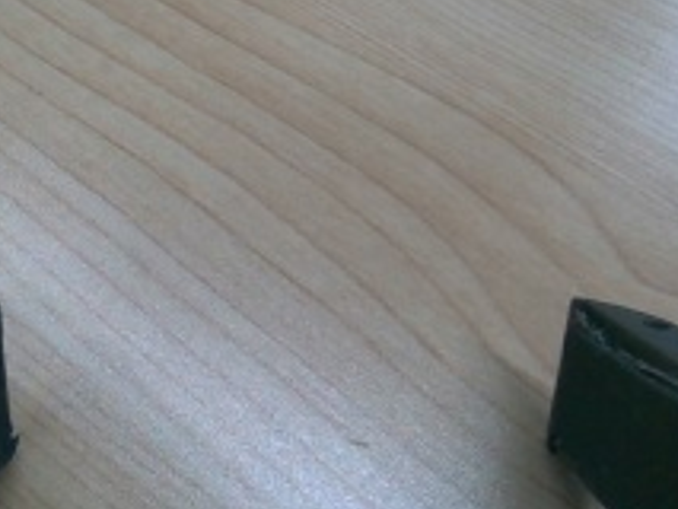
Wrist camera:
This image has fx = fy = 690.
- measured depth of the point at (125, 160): 0.125 meters
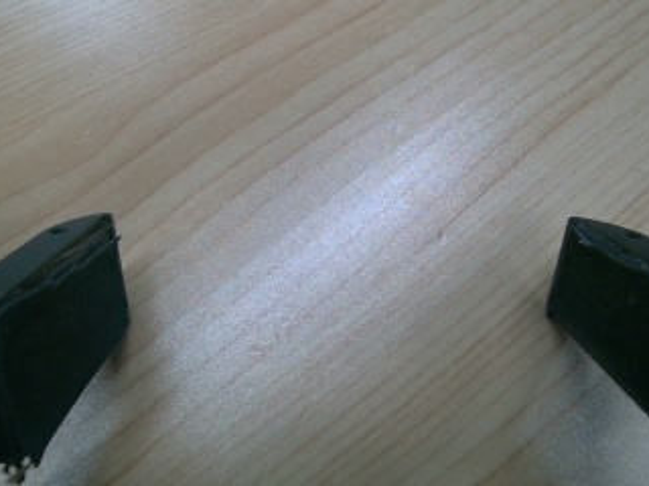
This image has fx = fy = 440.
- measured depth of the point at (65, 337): 0.066 meters
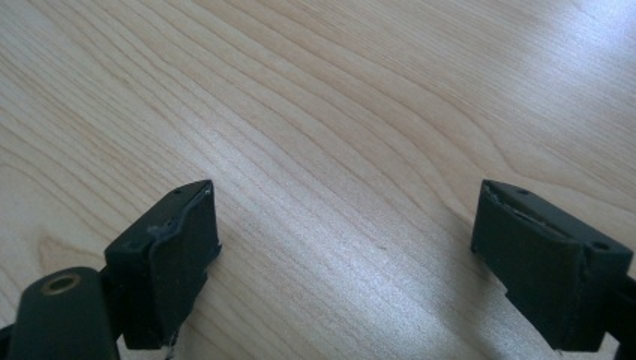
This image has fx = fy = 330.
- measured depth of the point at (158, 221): 0.069 meters
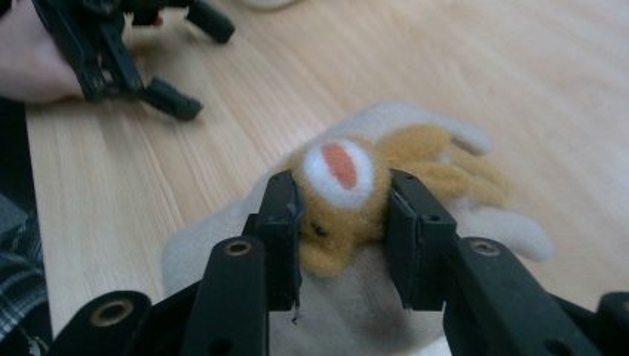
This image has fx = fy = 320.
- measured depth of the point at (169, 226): 0.214 meters
